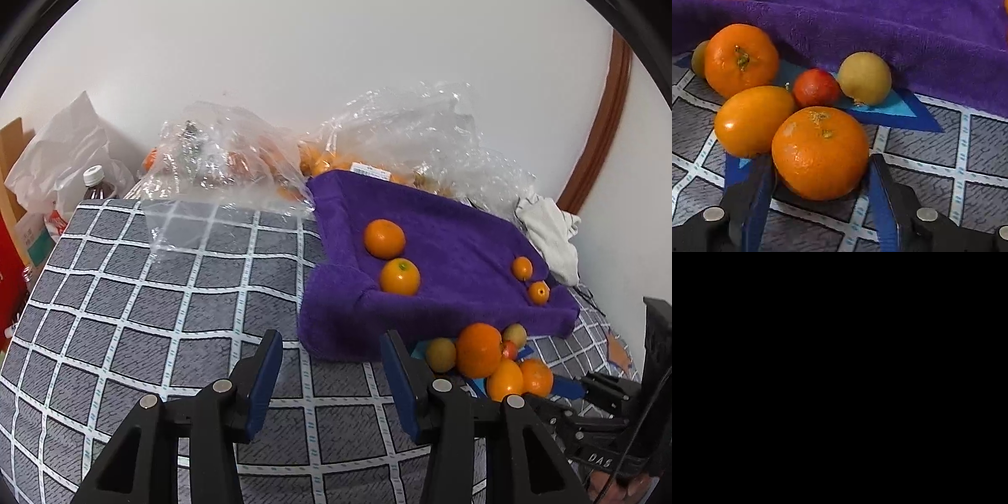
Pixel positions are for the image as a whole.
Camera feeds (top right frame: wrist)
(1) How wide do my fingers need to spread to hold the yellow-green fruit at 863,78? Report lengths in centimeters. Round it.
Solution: 3 cm
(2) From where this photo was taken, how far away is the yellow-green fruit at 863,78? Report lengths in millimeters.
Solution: 136 mm
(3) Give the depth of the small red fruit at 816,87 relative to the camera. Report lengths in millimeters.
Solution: 138 mm
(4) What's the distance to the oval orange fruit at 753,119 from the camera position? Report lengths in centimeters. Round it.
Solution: 12 cm
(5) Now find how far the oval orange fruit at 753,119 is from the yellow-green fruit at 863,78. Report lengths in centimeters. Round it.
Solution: 6 cm
